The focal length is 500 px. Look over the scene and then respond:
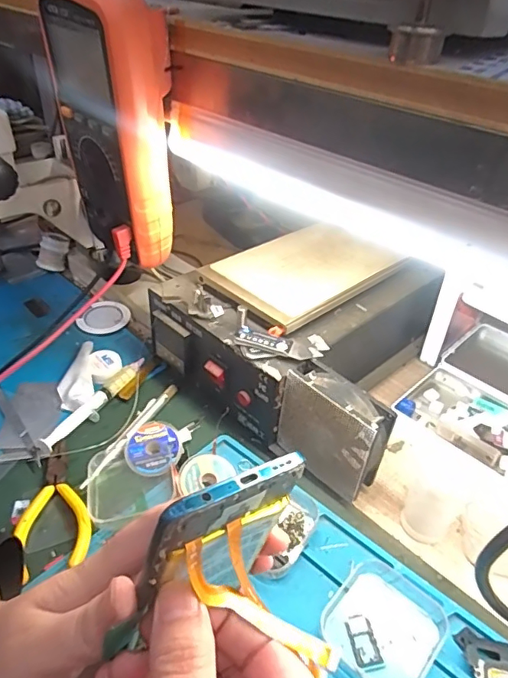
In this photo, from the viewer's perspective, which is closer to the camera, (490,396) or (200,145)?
(200,145)

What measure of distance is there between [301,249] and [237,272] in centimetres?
7.9

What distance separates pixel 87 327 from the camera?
21.34 inches

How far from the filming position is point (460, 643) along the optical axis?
1.017 feet

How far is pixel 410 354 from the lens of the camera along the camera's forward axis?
53.5cm

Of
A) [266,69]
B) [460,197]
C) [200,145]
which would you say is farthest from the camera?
[200,145]

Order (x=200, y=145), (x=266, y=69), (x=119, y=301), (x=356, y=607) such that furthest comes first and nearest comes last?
(x=119, y=301) → (x=200, y=145) → (x=356, y=607) → (x=266, y=69)

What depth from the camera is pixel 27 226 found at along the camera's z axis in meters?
0.738

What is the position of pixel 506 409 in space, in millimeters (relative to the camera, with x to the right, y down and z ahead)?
(238, 66, 476)

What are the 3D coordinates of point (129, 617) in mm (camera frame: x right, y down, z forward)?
(-46, 103, 187)

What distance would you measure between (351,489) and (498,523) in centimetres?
11.3

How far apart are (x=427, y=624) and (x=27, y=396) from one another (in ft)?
1.200

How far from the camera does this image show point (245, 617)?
0.645 ft

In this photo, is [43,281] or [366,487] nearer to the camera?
[366,487]

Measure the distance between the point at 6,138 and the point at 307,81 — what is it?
26.6cm

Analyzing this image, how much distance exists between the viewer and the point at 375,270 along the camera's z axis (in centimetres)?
47.4

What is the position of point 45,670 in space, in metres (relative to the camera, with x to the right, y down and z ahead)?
(-0.082, 0.130, 0.198)

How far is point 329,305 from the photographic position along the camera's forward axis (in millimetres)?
434

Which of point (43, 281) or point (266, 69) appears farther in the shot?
point (43, 281)

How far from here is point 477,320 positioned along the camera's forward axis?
21.66 inches

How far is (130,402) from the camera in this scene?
467mm

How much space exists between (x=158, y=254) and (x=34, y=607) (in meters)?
0.254
